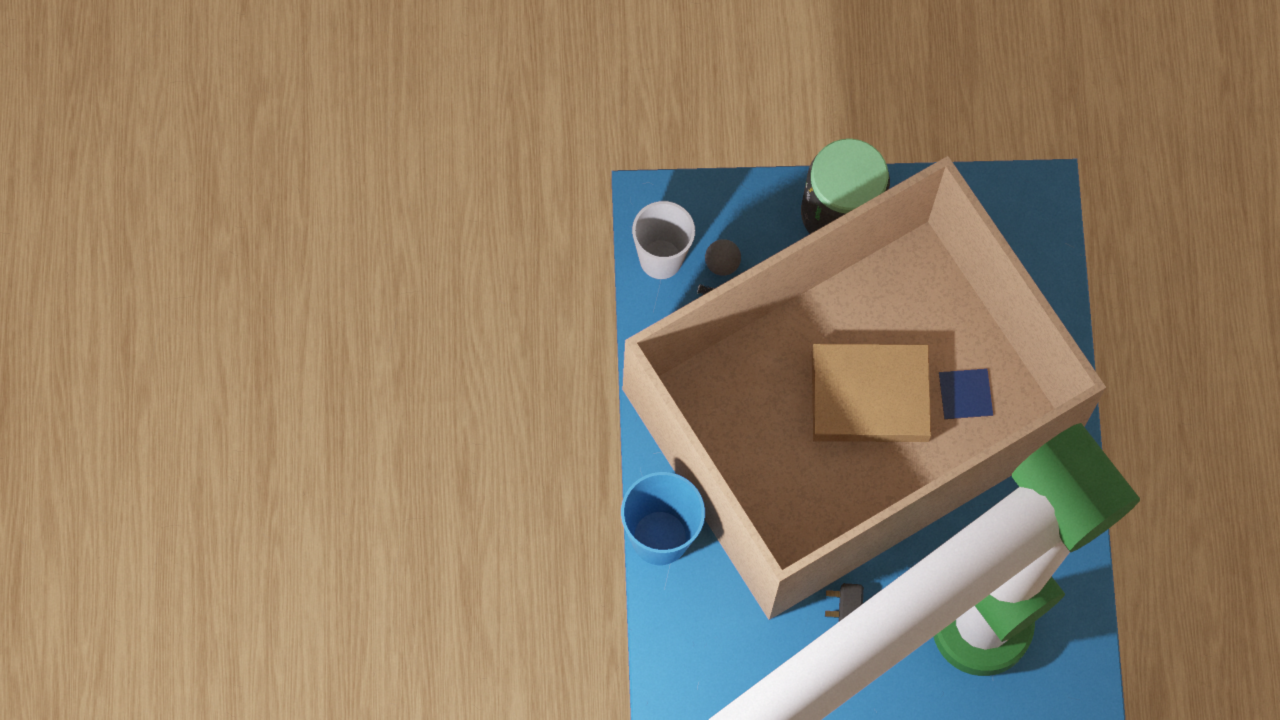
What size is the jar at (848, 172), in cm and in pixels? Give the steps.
Physical span ≈ 9.6 cm
Edges: (803, 198), (880, 154)
Span in the image = √((880 − 803)² + (198 − 154)²) = 89 px
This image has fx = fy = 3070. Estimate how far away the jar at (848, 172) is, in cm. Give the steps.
Distance = focal length × physical span ÷ span in the image = 3070 × 9.6 ÷ 89 = 331.1 cm
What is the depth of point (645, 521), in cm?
329.5
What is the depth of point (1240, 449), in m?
4.064
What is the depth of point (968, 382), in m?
3.351
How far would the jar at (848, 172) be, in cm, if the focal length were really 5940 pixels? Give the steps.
Distance = focal length × physical span ÷ span in the image = 5940 × 9.6 ÷ 89 = 640.7 cm
